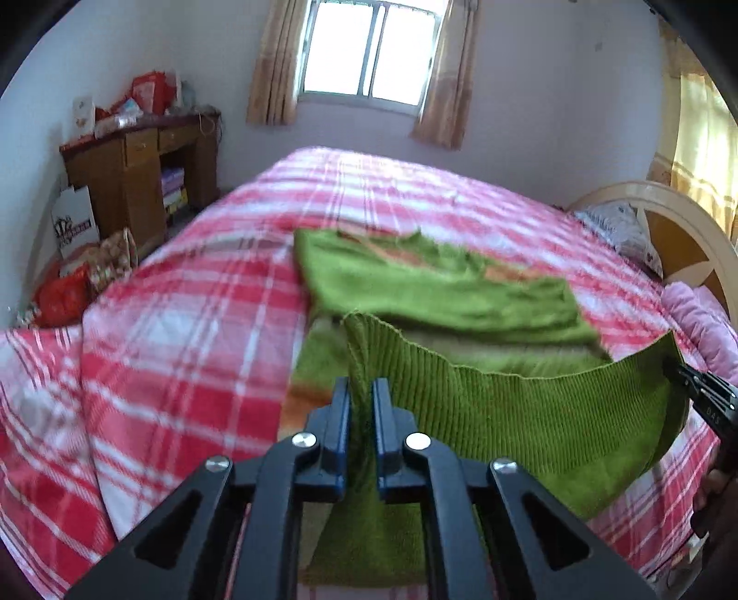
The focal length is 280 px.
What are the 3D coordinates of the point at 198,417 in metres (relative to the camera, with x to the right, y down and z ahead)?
(-0.100, 0.066, 0.144)

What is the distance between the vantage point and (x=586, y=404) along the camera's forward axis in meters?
0.152

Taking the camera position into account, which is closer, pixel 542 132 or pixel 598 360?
pixel 598 360

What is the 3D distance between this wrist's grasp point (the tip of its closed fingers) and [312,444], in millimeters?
58

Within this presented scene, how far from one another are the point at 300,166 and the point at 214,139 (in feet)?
5.029

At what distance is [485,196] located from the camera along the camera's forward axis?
895 millimetres

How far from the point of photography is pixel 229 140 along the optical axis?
1.718 m

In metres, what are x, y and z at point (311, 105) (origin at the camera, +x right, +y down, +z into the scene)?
(-0.355, -1.508, 1.620)

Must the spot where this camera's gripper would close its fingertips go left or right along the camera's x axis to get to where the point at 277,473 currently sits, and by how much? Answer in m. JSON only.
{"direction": "left", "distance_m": 0.021}

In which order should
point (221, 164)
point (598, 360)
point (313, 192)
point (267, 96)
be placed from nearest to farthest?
point (598, 360) < point (313, 192) < point (267, 96) < point (221, 164)

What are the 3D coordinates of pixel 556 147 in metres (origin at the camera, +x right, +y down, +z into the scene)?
(1.635, -1.369, 1.616)

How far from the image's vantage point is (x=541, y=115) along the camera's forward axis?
4.865ft

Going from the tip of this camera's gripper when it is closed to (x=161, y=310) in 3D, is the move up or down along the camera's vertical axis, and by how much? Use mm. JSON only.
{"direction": "up", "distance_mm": 36}

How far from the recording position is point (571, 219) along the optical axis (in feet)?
3.651

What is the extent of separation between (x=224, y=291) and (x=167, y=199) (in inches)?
63.44

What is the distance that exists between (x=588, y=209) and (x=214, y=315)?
1.895m

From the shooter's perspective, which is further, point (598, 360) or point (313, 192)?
point (313, 192)

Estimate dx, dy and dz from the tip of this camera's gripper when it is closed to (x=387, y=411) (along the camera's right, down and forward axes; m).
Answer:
(0.010, 0.000, -0.038)

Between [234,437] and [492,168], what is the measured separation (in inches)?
92.80

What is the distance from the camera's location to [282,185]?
542 millimetres

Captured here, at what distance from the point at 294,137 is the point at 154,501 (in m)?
2.215

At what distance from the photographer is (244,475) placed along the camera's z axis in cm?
6.5

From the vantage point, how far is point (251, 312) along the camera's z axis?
220mm

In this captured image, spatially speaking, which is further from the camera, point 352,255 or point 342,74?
point 342,74

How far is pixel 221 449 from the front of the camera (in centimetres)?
13.5

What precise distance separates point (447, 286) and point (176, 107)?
7.308ft

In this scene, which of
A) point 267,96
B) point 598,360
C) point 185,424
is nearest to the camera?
point 185,424
